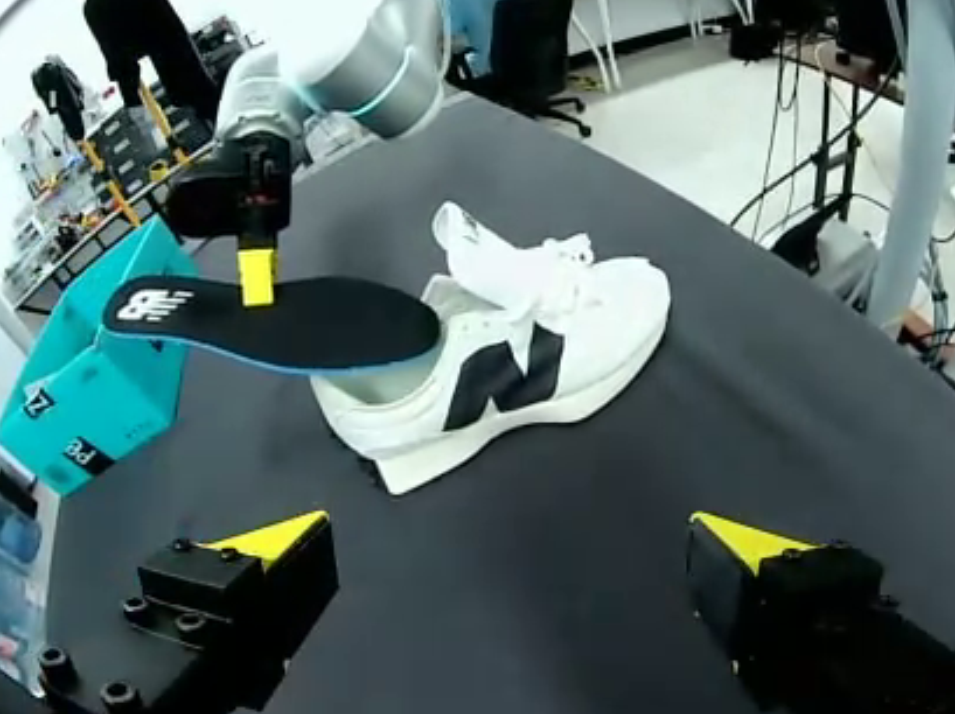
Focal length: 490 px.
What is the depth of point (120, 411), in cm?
47.3
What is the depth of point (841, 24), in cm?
72.4
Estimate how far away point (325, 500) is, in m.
0.39
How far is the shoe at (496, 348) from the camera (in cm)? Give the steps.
Physical size ≈ 25.4 cm
Edges: (389, 492), (581, 236)
Apparent size = sqrt((581 - 389)^2 + (492 - 236)^2) = 320 px
Depth = focal length * physical size / apparent size = 490 * 25.4 / 320 = 38.9 cm
